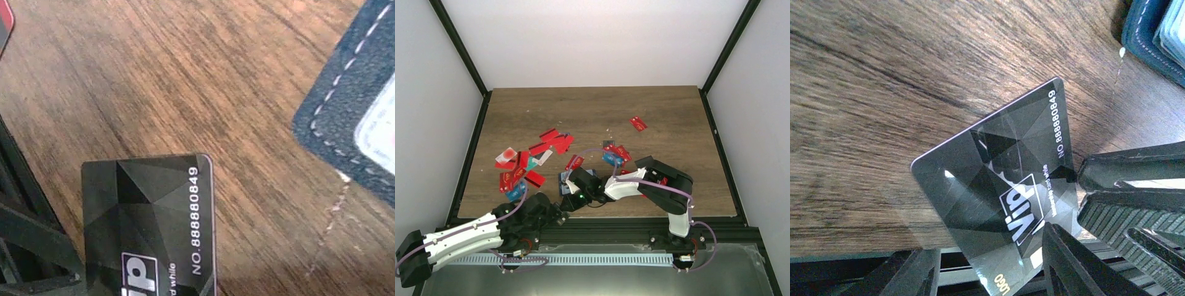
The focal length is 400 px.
Please determine whether the spot at pixel column 221, row 202 is closer to the camera than the navy card holder at column 345, row 115. (Y/N)
N
Please determine whether the spot at pixel column 316, row 7 is closer to the camera than the spot at pixel column 73, row 74. (Y/N)
Y
Please determine whether the spot at pixel column 141, row 261 is closer to the camera than the spot at pixel column 50, row 253. (Y/N)
Y
Checking: how far is the spot at pixel column 275, row 247 from my camera right now, in cm? Tell me briefly.
Roughly 8.6 centimeters from the viewpoint.
Can you tell how far the spot at pixel column 360, row 117 is from the camera, in cm? Tell me briefly.
Depth: 7.0 centimeters.
Measure the navy card holder at column 345, row 115 to the spot at pixel column 141, row 261, straight line. Answer in cm. Answer in a sentence.
It's about 6.8 centimeters.
